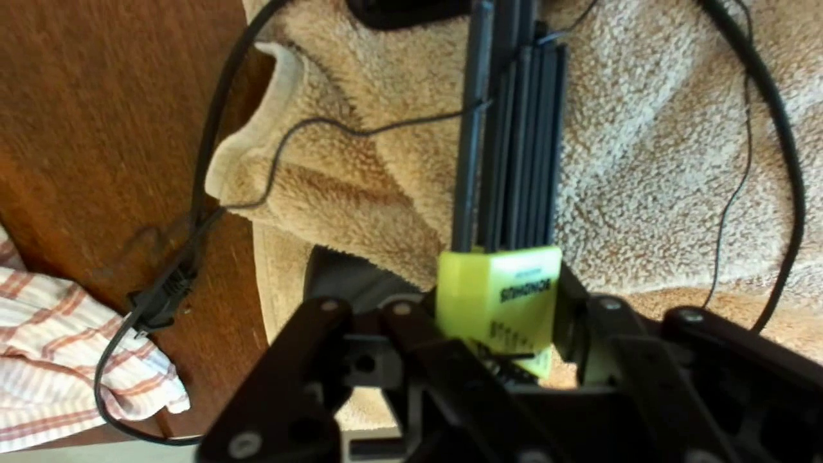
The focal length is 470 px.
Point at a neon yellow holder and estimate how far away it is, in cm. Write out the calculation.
Pixel: (498, 289)
Endpoints: (498, 252), (498, 354)
Size in the image = 354 - 252 = 102 px
Actual size ~ 3.0 cm
Distance = focal length * actual size / size in the image = 470 * 3.0 / 102 = 13.8 cm
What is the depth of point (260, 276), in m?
0.25
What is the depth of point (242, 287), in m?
0.27
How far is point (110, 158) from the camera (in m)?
0.22
